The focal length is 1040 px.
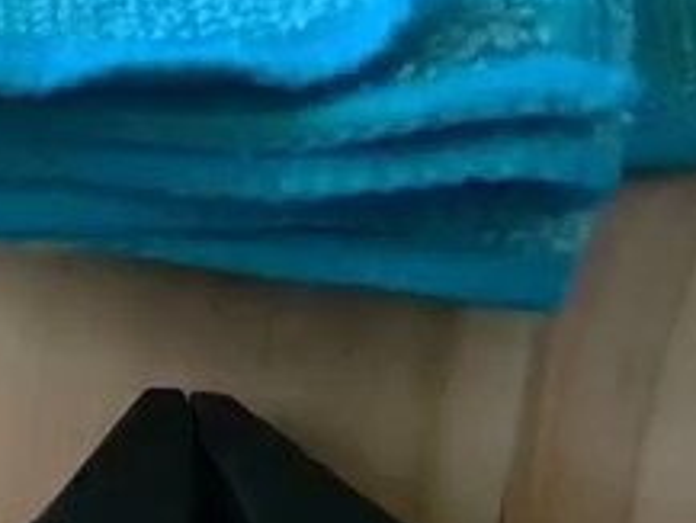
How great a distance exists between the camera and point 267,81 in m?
0.08

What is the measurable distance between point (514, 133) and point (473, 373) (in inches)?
1.04

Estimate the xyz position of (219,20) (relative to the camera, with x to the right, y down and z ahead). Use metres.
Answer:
(-0.010, -0.019, 0.083)

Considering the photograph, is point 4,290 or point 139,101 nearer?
point 139,101

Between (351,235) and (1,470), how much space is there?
4.4 centimetres

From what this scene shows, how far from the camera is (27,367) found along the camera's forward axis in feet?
0.34

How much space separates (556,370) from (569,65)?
3.1 cm

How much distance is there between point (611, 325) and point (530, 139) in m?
0.03

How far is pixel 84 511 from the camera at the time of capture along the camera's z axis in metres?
0.07

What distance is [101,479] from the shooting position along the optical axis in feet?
0.26

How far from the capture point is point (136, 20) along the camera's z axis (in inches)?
3.22

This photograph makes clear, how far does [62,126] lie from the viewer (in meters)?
0.08

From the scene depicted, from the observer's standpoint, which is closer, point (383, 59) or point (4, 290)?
point (383, 59)

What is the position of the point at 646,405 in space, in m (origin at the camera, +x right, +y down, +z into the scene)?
(0.027, 0.013, 0.105)

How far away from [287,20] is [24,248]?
0.134 feet

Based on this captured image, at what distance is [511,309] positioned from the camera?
3.96 inches

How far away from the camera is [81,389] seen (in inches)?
4.12

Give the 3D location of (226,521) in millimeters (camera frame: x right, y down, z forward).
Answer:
(-10, 21, 82)

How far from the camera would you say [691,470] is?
105mm
